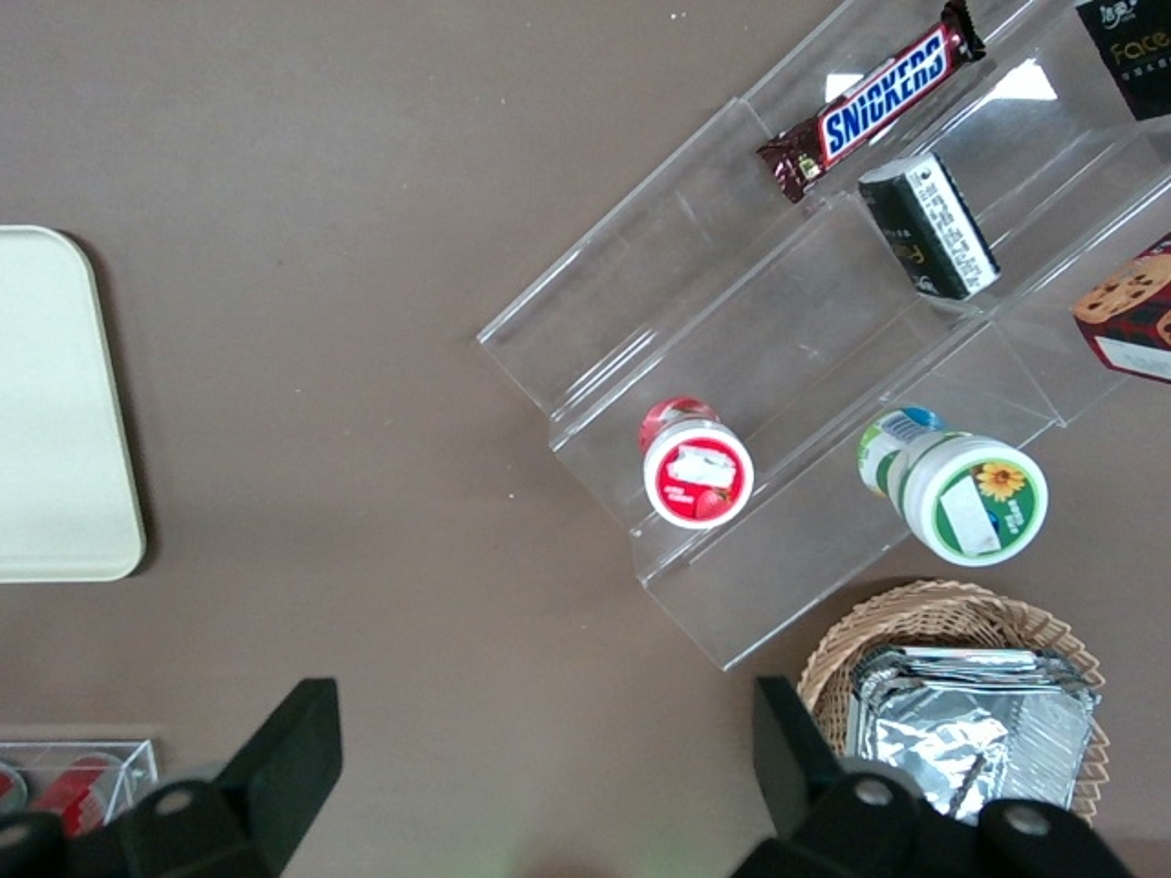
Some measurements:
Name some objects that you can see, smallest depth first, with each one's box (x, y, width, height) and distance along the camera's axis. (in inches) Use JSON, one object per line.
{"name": "white green plastic jar", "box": [858, 408, 190, 159], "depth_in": 11.5}
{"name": "red cookie box", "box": [1072, 232, 99, 152], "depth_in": 12.5}
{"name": "chocolate bar", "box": [858, 154, 141, 146], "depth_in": 13.7}
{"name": "chocolate bar", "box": [757, 0, 227, 203], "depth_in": 17.2}
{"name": "silver foil package", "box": [847, 646, 253, 177], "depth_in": 19.6}
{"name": "white plastic tray", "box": [0, 227, 145, 355], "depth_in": 21.2}
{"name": "round wicker basket", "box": [798, 580, 311, 243], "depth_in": 21.7}
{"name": "red can", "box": [31, 754, 92, 84], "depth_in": 21.8}
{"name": "clear plastic container", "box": [0, 739, 159, 84], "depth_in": 22.9}

